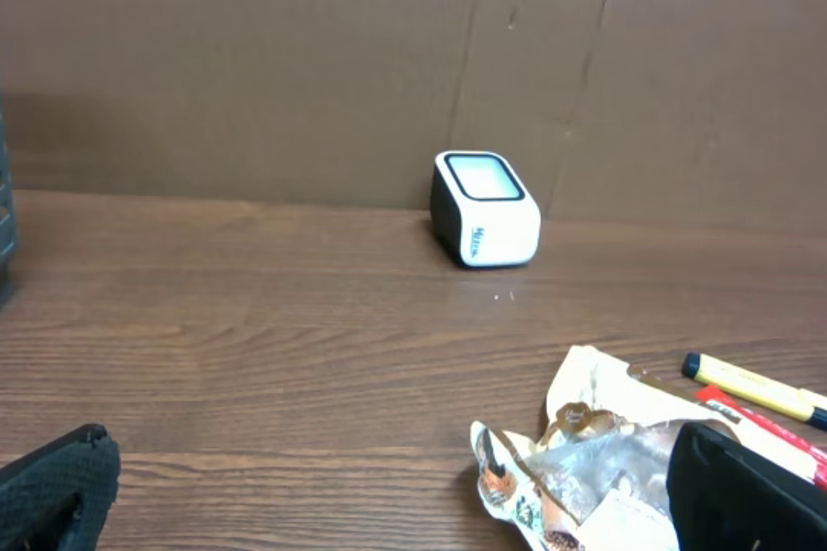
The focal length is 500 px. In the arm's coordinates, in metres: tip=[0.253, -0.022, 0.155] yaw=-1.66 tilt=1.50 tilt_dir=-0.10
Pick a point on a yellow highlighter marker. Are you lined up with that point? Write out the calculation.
Yellow highlighter marker: pixel (801, 404)
Going straight down, the gripper lands: below the picture
Error right in the picture: about 0.324 m
Error up in the picture: about 0.198 m
Picture right, in the arm's axes = (cos(yaw), sin(yaw)) = (cos(-1.66), sin(-1.66)) = (-0.089, -0.996)
Picture up, in the arm's axes = (-sin(yaw), cos(yaw)) = (0.996, -0.089)
Move = error right * picture right + error up * picture up = 0.324 * (-0.089, -0.996) + 0.198 * (0.996, -0.089) = (0.168, -0.340) m
Target = tip + move = (0.253, -0.022) + (0.168, -0.340) = (0.421, -0.362) m
Length of the move = sqrt(0.168^2 + (-0.340)^2) = 0.379 m
Lined up (within 0.02 m)? 0.379 >= 0.02, so no
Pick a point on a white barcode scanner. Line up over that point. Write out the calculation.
White barcode scanner: pixel (484, 213)
Going straight down, the gripper lands: below the picture
Error right in the picture: about 0.111 m
Error up in the picture: about 0.386 m
Picture right, in the arm's axes = (cos(yaw), sin(yaw)) = (cos(-1.66), sin(-1.66)) = (-0.089, -0.996)
Picture up, in the arm's axes = (-sin(yaw), cos(yaw)) = (0.996, -0.089)
Move = error right * picture right + error up * picture up = 0.111 * (-0.089, -0.996) + 0.386 * (0.996, -0.089) = (0.375, -0.145) m
Target = tip + move = (0.253, -0.022) + (0.375, -0.145) = (0.628, -0.167) m
Length of the move = sqrt(0.375^2 + (-0.145)^2) = 0.402 m
Already lined up (within 0.02 m)? 0.402 >= 0.02, so no
